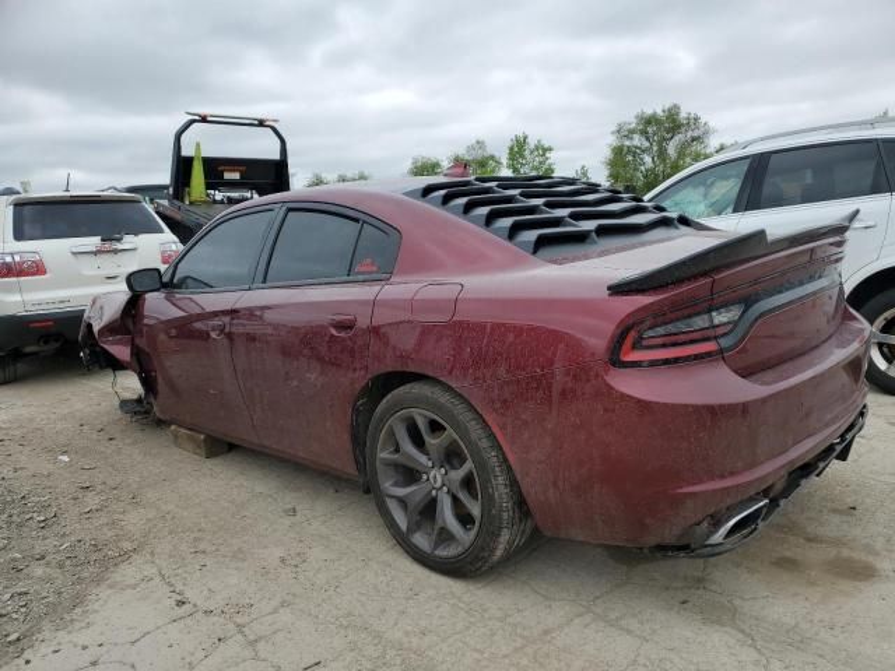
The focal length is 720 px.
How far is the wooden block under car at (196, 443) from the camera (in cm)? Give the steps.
Edges: (169, 431), (228, 451)
Actual size ≈ 37.7 cm
Apparent size = √((228 - 169)² + (451 - 431)²) = 62 px
Depth = focal length × actual size / apparent size = 720 × 37.7 / 62 = 437.8 cm
